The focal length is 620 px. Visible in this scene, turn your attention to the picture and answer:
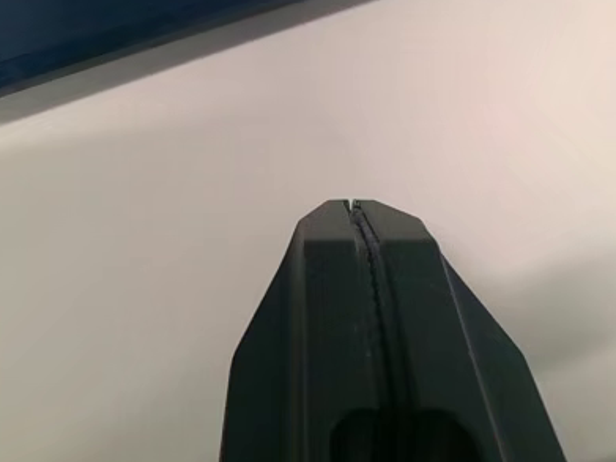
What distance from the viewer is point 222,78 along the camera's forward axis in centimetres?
10.5

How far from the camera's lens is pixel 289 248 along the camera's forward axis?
7.8 cm

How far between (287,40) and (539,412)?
74 mm

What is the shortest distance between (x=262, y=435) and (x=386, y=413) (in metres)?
0.012

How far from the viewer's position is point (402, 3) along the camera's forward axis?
0.116m

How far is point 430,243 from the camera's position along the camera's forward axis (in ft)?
0.252

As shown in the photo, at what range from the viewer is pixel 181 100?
0.103 m

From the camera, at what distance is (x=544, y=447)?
0.196 ft

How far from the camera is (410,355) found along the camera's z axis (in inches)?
2.52

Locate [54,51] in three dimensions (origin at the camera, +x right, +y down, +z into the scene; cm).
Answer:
(-4.0, -2.8, 9.4)

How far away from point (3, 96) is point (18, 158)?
0.40 inches

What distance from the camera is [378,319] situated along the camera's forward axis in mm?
69

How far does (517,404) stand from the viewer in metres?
0.062

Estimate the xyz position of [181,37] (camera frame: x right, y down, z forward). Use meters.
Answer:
(-0.021, -0.033, 0.103)

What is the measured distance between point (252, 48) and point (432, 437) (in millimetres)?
73

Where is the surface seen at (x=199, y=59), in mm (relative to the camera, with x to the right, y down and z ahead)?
(-19, -29, 104)
